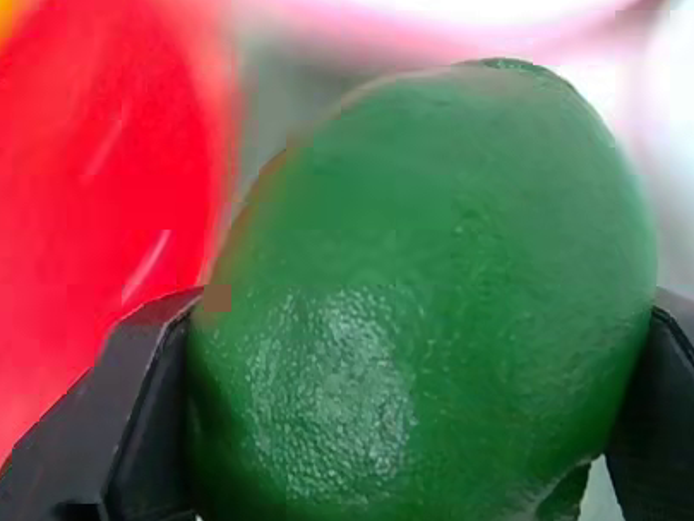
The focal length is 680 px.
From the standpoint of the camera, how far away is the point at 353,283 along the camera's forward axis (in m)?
0.067

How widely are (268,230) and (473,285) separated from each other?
23 mm

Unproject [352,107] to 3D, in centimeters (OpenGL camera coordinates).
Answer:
(0.1, 1.9, -8.3)

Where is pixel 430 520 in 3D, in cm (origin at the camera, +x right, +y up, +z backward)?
(0.8, -2.5, -6.6)

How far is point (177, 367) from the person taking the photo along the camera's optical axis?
7.4 centimetres

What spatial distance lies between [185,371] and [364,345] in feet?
0.074

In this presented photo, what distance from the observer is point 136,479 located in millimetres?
61

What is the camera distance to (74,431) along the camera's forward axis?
6.3 cm

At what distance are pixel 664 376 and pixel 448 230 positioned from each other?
0.030m

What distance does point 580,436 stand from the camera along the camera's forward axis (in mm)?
73

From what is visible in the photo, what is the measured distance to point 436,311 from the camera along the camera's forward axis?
6.6 centimetres

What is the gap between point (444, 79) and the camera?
0.084m

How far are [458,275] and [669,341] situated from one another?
26mm

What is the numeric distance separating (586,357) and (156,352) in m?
0.046

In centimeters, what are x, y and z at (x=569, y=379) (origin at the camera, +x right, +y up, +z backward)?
(2.3, -1.2, -7.0)

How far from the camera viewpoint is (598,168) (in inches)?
3.13

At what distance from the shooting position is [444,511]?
0.066 m
